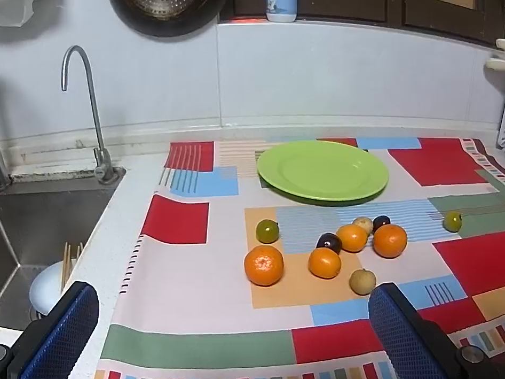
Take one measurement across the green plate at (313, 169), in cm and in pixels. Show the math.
Real span ≈ 21.8 cm
Edges: (257, 165), (388, 176)
Span in the image = √((388 − 257)² + (176 − 165)²) = 131 px
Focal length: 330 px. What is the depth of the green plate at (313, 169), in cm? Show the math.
Distance from the camera = focal length × real span / span in the image = 330 × 21.8 / 131 = 54.9 cm
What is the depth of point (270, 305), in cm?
30.7
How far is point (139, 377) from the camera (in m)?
0.235
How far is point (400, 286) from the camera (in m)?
0.312
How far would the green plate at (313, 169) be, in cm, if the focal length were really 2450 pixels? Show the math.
Distance from the camera = focal length × real span / span in the image = 2450 × 21.8 / 131 = 407.7 cm
